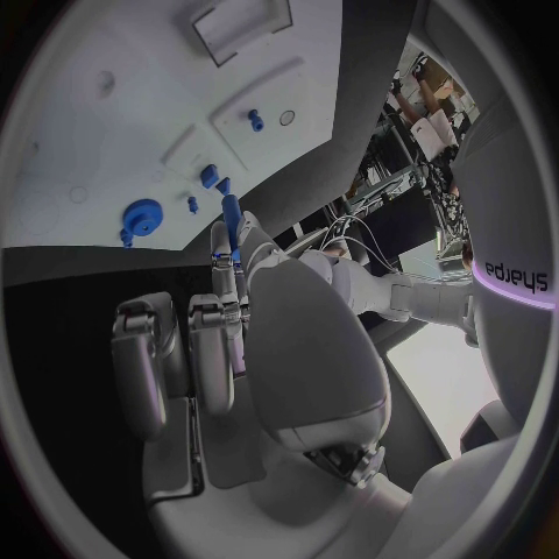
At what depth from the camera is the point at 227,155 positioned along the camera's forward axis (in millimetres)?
181

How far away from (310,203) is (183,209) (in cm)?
43.7

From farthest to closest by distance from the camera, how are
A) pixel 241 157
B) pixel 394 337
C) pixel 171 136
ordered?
pixel 394 337, pixel 241 157, pixel 171 136

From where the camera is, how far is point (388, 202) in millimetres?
1016

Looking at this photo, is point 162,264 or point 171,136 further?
point 162,264

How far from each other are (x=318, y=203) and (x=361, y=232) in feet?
3.149

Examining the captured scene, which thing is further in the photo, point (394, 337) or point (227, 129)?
point (394, 337)

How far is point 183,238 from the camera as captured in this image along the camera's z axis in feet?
0.987

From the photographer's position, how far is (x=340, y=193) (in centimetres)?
58.8

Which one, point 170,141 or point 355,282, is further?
point 355,282

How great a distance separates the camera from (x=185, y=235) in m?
0.299

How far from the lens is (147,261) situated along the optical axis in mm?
289

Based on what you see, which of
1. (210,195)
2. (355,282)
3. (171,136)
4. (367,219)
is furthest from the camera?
(367,219)

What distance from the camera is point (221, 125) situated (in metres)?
0.135

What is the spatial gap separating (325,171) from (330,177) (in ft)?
0.178

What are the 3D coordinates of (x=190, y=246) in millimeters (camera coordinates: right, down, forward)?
(-219, -68, 366)

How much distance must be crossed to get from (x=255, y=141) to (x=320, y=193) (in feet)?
1.228

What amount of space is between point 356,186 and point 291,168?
5.147 feet

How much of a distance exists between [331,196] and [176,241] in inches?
21.64

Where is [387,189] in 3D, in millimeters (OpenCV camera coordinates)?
(877, -564, 967)

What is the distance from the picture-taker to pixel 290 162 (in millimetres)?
274

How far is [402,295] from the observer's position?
1.164 feet

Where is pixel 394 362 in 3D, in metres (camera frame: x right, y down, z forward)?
(1.844, 1.040, 1.885)
